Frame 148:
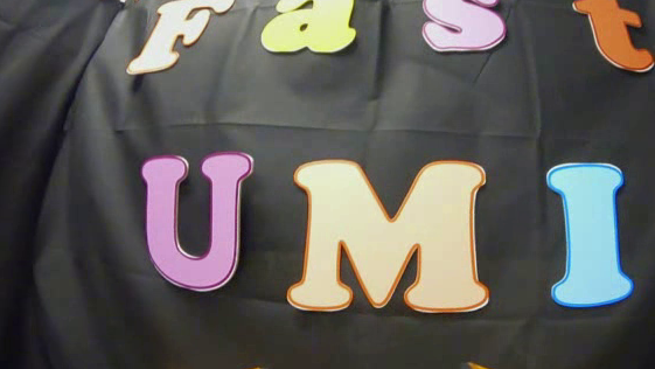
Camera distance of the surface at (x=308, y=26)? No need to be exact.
821 millimetres
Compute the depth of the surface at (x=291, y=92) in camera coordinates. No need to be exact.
776 millimetres
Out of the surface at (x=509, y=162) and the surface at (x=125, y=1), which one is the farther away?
the surface at (x=125, y=1)
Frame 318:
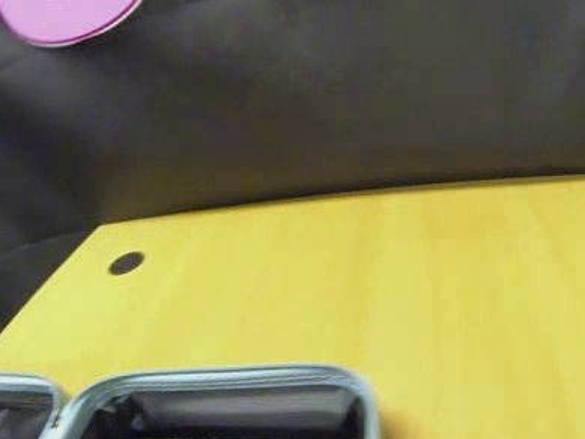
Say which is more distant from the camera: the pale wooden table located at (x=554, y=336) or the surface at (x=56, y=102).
the surface at (x=56, y=102)
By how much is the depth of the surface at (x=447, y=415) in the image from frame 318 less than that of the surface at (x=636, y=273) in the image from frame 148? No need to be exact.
190 millimetres
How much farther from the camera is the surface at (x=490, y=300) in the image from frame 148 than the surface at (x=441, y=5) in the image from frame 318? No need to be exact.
80 millimetres
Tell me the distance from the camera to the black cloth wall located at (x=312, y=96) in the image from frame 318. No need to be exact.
578 millimetres
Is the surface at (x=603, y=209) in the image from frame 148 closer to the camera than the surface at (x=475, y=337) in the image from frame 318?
no
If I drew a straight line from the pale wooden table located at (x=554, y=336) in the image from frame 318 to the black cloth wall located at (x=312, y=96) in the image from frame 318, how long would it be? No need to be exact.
411 millimetres
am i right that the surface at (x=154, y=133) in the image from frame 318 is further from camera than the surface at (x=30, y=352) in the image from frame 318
yes
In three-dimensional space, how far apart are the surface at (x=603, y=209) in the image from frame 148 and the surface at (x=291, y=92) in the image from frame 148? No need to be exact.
686 millimetres
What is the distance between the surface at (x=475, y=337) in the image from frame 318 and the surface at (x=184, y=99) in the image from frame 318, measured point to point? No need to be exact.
468 millimetres
